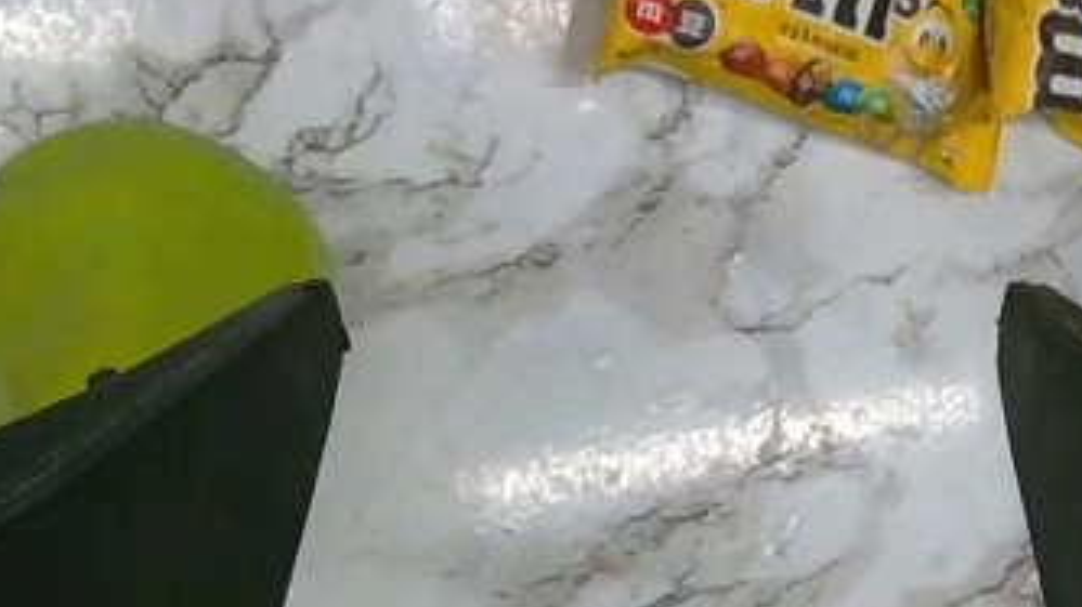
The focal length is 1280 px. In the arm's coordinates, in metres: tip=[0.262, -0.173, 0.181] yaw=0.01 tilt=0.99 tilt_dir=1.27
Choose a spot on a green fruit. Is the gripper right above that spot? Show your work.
Green fruit: pixel (118, 235)
Spot straight below the gripper: (388, 263)
Error right in the picture ≈ -0.059 m
Error up in the picture ≈ 0.009 m
Picture right, in the arm's axes = (cos(yaw), sin(yaw)) = (cos(0.01), sin(0.01)) = (1.000, 0.010)
Picture up, in the arm's axes = (-sin(yaw), cos(yaw)) = (-0.010, 1.000)
Move = error right × picture right + error up × picture up = -0.059 × (1.000, 0.010) + 0.009 × (-0.010, 1.000) = (-0.059, 0.008) m
Target = tip + move = (0.262, -0.173) + (-0.059, 0.008) = (0.203, -0.165) m
Distance to move = √((-0.059)² + 0.008²) = 0.060 m
Lined up (within 0.02 m)? 0.060 ≥ 0.02, so no
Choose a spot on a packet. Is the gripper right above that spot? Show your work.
Packet: pixel (849, 34)
Spot straight below the gripper: (388, 263)
Error right in the picture ≈ 0.112 m
Error up in the picture ≈ 0.058 m
Picture right, in the arm's axes = (cos(yaw), sin(yaw)) = (cos(0.01), sin(0.01)) = (1.000, 0.010)
Picture up, in the arm's axes = (-sin(yaw), cos(yaw)) = (-0.010, 1.000)
Move = error right × picture right + error up × picture up = 0.112 × (1.000, 0.010) + 0.058 × (-0.010, 1.000) = (0.111, 0.059) m
Target = tip + move = (0.262, -0.173) + (0.111, 0.059) = (0.373, -0.114) m
Distance to move = √(0.111² + 0.059²) = 0.126 m
Lined up (within 0.02 m)? 0.126 ≥ 0.02, so no
